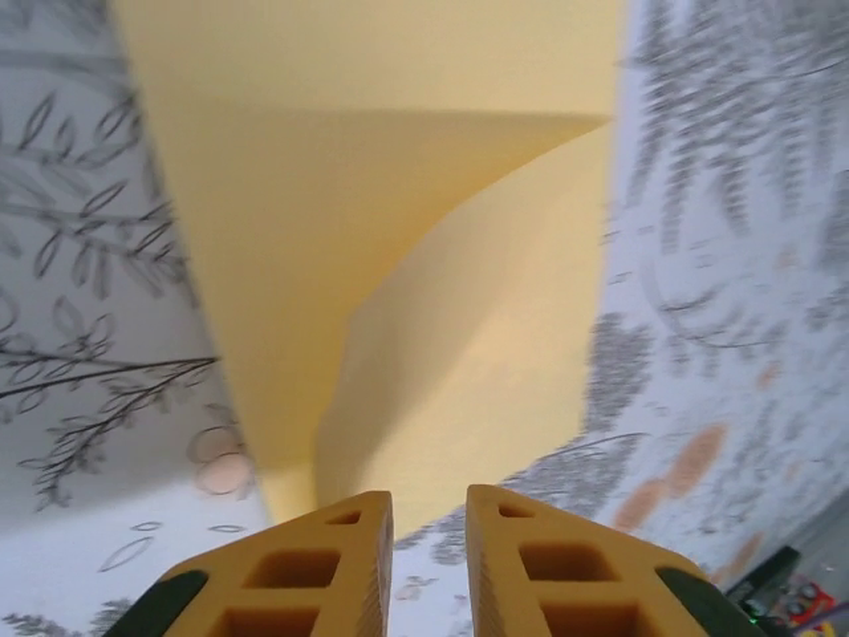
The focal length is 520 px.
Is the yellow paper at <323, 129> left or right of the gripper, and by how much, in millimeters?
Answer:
18 millimeters left
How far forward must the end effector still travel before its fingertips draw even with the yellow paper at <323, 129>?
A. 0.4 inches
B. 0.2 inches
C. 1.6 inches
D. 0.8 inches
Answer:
D
